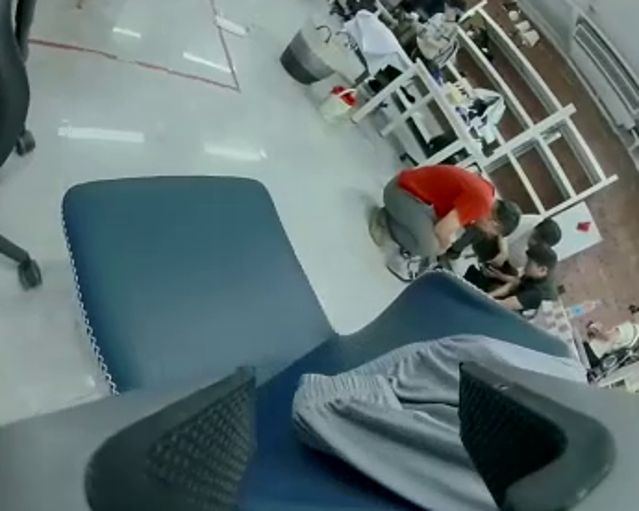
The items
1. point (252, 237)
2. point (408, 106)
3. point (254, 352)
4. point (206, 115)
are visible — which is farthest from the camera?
point (408, 106)

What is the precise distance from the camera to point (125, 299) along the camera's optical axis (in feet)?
1.213

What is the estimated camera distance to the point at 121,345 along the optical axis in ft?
1.129

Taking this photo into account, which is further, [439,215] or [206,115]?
[439,215]

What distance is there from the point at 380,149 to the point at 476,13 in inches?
124.62

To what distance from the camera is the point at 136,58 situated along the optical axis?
104.2 centimetres

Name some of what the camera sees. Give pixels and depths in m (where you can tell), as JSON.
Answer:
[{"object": "grey clothing", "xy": [397, 443]}, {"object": "blue chair", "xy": [176, 278], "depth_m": 0.431}]

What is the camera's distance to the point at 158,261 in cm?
42.1

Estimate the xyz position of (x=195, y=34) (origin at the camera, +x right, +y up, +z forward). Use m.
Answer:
(-0.801, 1.305, 1.374)

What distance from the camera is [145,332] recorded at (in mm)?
370

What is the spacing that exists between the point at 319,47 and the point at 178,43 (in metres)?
0.941

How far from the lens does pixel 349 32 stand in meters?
2.342

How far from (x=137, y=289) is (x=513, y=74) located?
4946 mm

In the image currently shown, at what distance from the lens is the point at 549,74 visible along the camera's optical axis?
2798mm

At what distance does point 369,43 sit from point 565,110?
2.609 m

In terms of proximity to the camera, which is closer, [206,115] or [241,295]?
[241,295]

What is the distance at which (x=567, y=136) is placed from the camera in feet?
8.639

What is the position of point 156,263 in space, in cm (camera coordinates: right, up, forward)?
(-25.4, -1.5, 41.9)
